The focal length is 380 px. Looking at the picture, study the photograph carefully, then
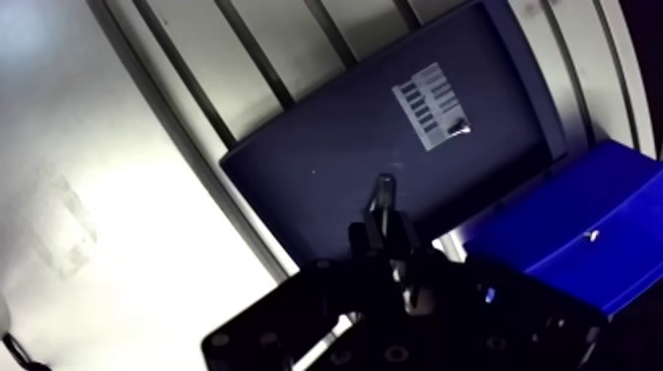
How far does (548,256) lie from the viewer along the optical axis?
0.662ft

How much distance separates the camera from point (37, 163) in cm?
25.7

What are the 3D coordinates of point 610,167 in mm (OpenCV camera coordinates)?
(217, -16, 218)

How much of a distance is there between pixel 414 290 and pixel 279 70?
16.8 cm

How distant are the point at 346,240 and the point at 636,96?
28.0 centimetres

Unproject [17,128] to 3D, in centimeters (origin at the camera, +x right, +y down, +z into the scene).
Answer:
(-25.7, -5.2, 24.6)

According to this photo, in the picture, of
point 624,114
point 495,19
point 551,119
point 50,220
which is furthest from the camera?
point 50,220

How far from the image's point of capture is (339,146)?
0.828ft

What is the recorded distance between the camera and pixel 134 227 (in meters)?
0.274

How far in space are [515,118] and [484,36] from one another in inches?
2.48

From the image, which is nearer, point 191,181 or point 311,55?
point 311,55

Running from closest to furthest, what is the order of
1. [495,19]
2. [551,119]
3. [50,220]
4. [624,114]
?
[495,19] → [551,119] → [624,114] → [50,220]

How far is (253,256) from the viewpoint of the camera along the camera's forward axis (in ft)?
0.919

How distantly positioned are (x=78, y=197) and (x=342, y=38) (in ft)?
0.789

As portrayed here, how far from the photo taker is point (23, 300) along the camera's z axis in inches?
12.55

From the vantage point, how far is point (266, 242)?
0.939ft

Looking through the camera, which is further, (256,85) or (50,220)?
(50,220)

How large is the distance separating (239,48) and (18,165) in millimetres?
226

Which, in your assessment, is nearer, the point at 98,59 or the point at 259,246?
the point at 98,59

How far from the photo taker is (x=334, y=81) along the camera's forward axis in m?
0.220

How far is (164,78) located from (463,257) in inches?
10.46

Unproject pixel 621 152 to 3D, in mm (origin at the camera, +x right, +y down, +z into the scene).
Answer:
(233, -28, 220)

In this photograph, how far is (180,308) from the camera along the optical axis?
304 millimetres
